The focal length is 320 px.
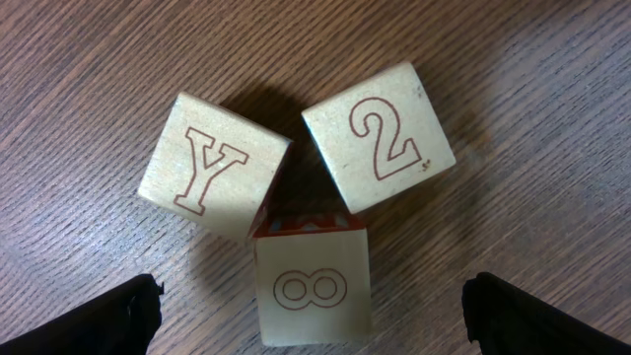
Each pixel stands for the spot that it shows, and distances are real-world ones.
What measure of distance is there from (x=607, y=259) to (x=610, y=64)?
69 millimetres

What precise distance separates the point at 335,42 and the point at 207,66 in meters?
0.044

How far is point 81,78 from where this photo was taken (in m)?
0.107

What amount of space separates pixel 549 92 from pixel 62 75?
16.6cm

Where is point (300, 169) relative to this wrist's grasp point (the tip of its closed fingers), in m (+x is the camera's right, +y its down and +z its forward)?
(-0.005, -0.037, 0.015)

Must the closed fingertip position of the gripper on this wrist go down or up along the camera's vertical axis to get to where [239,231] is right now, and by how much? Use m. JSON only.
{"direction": "up", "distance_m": 0.020}

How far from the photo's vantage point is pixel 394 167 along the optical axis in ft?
0.266

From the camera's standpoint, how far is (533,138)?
0.111 m

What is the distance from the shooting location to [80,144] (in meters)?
0.109

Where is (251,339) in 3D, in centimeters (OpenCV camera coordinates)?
(-2.4, 5.9, 11.7)

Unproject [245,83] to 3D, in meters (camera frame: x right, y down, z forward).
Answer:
(-0.024, -0.032, 0.108)

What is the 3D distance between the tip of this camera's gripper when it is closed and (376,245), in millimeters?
30

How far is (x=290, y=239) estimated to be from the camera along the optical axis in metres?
0.082

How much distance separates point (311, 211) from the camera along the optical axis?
0.367 feet

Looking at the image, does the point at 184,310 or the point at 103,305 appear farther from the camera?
the point at 184,310

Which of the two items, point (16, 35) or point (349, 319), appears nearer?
point (349, 319)

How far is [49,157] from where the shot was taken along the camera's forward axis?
0.109 metres

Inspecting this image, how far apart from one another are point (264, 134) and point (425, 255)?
0.073m

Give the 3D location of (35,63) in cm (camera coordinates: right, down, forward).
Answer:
(-9.4, -3.8, 10.6)

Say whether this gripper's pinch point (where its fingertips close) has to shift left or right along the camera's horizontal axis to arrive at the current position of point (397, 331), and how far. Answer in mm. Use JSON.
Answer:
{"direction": "right", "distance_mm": 31}

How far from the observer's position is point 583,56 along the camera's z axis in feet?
0.354

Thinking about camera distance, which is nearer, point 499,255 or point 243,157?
point 243,157

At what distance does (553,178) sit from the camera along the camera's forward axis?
0.367ft

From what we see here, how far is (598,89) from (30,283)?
0.211 m

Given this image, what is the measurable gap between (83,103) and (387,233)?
114 mm
